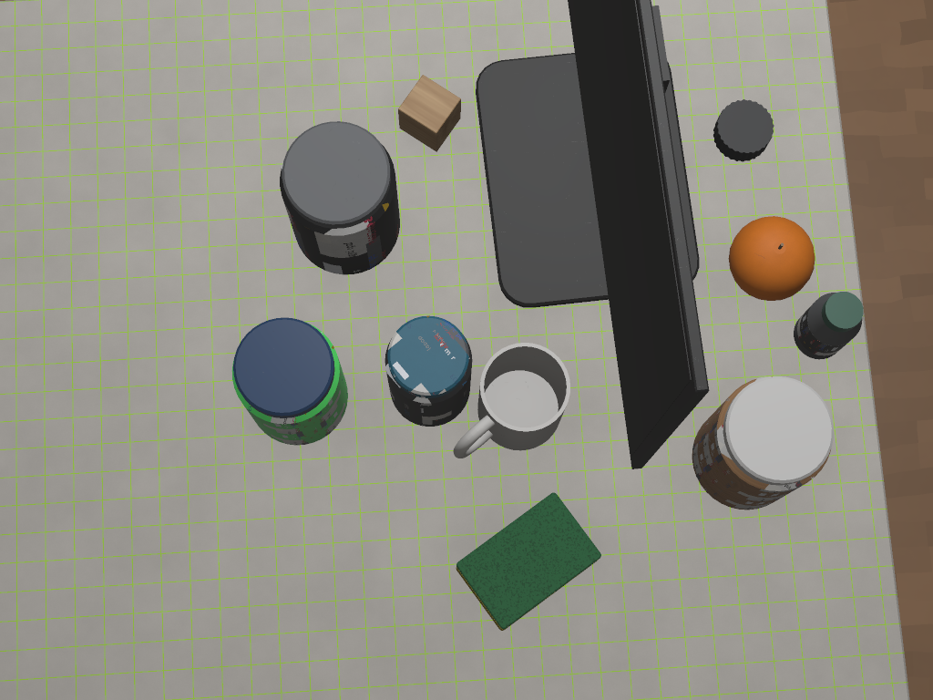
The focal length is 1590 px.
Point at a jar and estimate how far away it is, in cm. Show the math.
Position in the image: (341, 197)
Edge pixels: (286, 209), (396, 187)
Span in pixels = √((396 - 286)² + (209 - 187)²) = 112 px
Physical span ≈ 8.6 cm
Distance = focal length × physical span / span in pixels = 1590 × 8.6 / 112 = 122.1 cm
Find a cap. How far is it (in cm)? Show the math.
Position in the image: (743, 130)
Edge pixels: (729, 157), (757, 103)
Span in pixels = √((757 - 729)² + (157 - 103)²) = 61 px
Physical span ≈ 5.2 cm
Distance = focal length × physical span / span in pixels = 1590 × 5.2 / 61 = 135.5 cm
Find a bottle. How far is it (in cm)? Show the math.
Position in the image: (828, 324)
Edge pixels: (810, 306), (847, 342)
Span in pixels = √((847 - 810)² + (342 - 306)²) = 52 px
Physical span ≈ 4.1 cm
Distance = focal length × physical span / span in pixels = 1590 × 4.1 / 52 = 125.4 cm
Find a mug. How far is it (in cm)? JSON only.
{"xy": [518, 399], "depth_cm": 131.7}
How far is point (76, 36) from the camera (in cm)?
138.5
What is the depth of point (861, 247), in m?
2.156
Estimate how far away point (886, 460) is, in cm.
209.5
